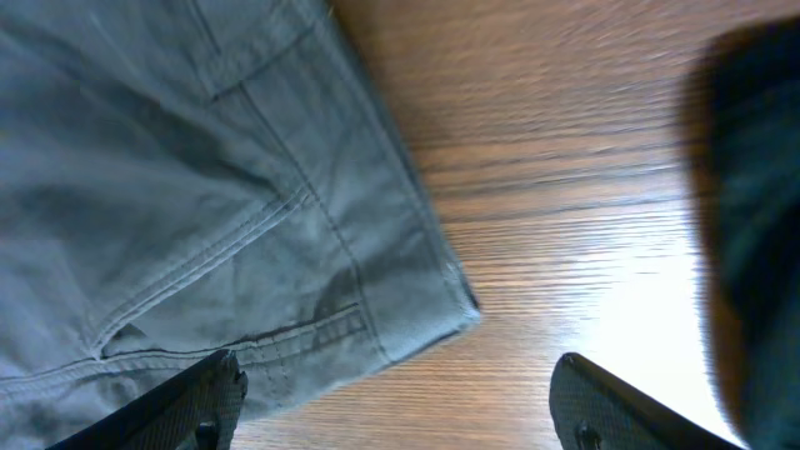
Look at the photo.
Prompt: If the grey cloth near (218,220) were pushed to the left in the image, would it end up nearer the photo's centre?
A) yes
B) no
Response: B

Prompt: Sharing only one half of the picture, left or right, which half would mostly show the grey cloth near (218,220)?
A) left
B) right
Response: A

